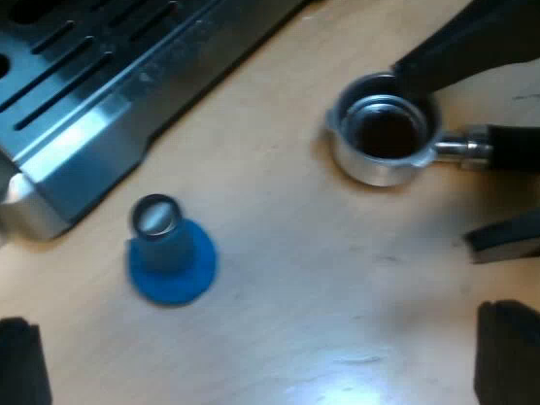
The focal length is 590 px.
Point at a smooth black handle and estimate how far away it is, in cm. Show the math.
Position in the image: (522, 149)
Edge pixels: (519, 127), (519, 170)
Apparent size = 170 - 127 = 43 px
Actual size ≈ 2.5 cm
Depth = focal length * actual size / apparent size = 590 * 2.5 / 43 = 34.3 cm
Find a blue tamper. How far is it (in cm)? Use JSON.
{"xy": [172, 253], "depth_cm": 28.6}
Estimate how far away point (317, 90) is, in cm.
38.1
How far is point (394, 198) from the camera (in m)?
0.352
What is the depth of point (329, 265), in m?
0.335
